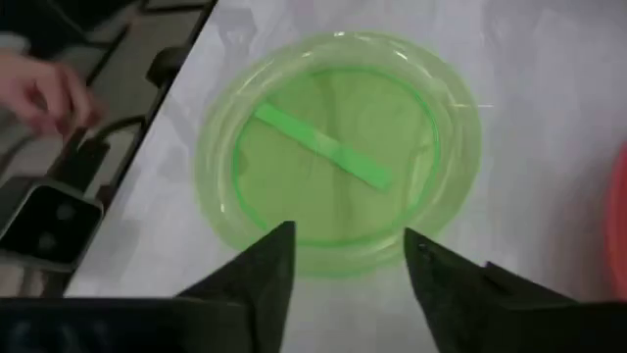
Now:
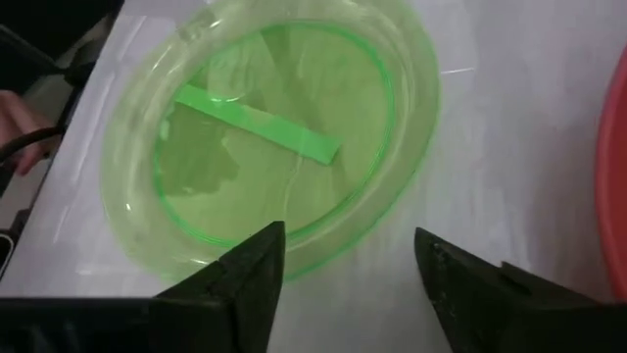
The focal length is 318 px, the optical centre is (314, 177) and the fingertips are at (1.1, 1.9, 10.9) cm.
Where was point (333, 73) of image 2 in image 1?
[391, 116]
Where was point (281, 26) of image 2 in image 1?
[352, 69]
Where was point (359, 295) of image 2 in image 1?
[391, 303]
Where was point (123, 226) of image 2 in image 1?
[215, 218]
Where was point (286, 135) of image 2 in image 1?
[348, 161]
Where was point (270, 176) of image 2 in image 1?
[333, 193]
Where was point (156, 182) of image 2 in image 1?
[234, 183]
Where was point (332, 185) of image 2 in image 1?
[384, 209]
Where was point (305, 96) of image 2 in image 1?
[366, 131]
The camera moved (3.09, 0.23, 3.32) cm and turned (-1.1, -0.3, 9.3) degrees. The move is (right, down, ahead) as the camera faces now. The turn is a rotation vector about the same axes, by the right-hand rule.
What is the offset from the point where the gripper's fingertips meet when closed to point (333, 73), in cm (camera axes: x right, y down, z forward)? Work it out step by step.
Match in image 1: (391, 116)
Lens distortion: small
With the camera's turn undone = (391, 116) rotated by (1.1, 0.3, -9.3) degrees = (382, 98)
Disparity in x = 382 - 333 = 49 px
Pixels from centre = 382 - 314 = 68 px
Depth = (focal length * move right - pixels from centre * move ahead) / disparity = (318 * 3.09 - 68 * 3.32) / 49 = (982.62 - 225.76) / 49 = 756.86 / 49 = 15.4 cm
Right of the camera = (x - centre x) * depth / focal length = (333 - 314) * 15.4 / 318 = 0.9 cm
Down from the camera = (y - centre y) * depth / focal length = (73 - 177) * 15.4 / 318 = -5.0 cm
Offset = (right, down, depth) - fingertips = (0.9, -5.0, 15.4) - (1.1, 1.9, 10.9) = (-0.2, -6.9, 4.5) cm
Between the fingers? no
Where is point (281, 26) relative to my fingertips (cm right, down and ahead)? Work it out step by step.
Match in image 1: (352, 69)
Lens distortion: small
With the camera's turn undone = (352, 69) rotated by (1.1, 0.3, -9.3) degrees = (335, 57)
Disparity in x = 335 - 281 = 54 px
Pixels from centre = 335 - 314 = 21 px
Depth = (focal length * move right - pixels from centre * move ahead) / disparity = (318 * 3.09 - 21 * 3.32) / 54 = (982.62 - 69.72) / 54 = 912.9 / 54 = 16.9 cm
Right of the camera = (x - centre x) * depth / focal length = (281 - 314) * 16.9 / 318 = -1.8 cm
Down from the camera = (y - centre y) * depth / focal length = (26 - 177) * 16.9 / 318 = -8.0 cm
Offset = (right, down, depth) - fingertips = (-1.8, -8.0, 16.9) - (1.1, 1.9, 10.9) = (-2.9, -9.9, 6.0) cm
Between the fingers? no
